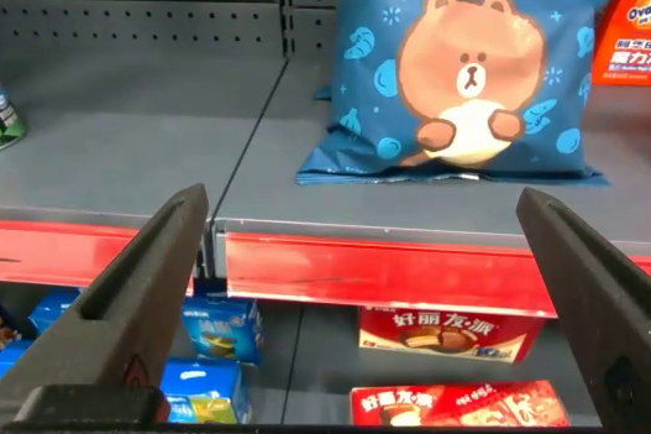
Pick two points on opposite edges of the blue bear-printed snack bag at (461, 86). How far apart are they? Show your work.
Real span ≈ 16.3 cm
Edge pixels: (331, 86), (589, 86)
Apparent span = 589 - 331 = 258 px
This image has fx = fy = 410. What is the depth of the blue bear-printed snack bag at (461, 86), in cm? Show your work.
Depth = focal length × real span / apparent span = 410 × 16.3 / 258 = 25.9 cm
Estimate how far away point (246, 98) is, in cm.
38.0
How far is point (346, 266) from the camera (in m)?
0.24
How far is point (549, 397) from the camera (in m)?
0.47
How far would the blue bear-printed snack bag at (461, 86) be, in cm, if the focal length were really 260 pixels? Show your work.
Depth = focal length × real span / apparent span = 260 × 16.3 / 258 = 16.4 cm
